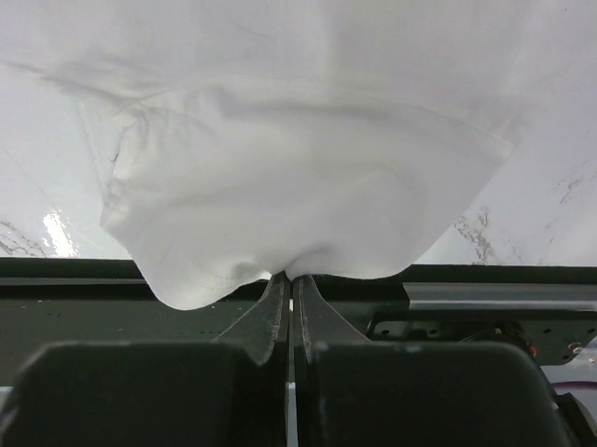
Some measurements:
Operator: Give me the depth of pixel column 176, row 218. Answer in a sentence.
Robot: In camera coordinates, pixel column 176, row 218 has a depth of 8.3 in.
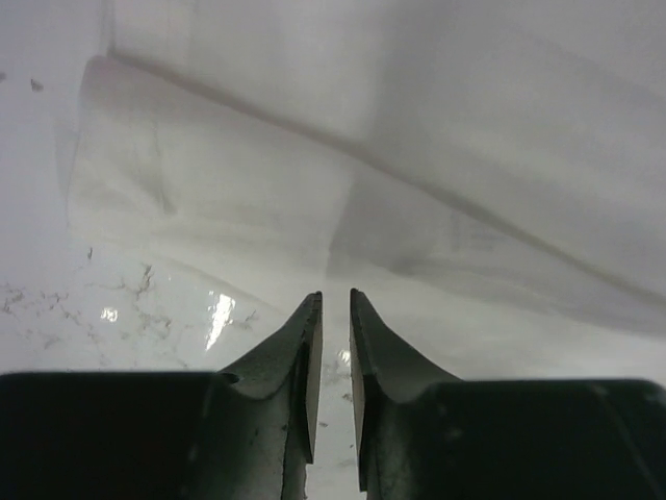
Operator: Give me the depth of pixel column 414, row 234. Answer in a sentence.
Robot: In camera coordinates, pixel column 414, row 234 has a depth of 6.1 in.
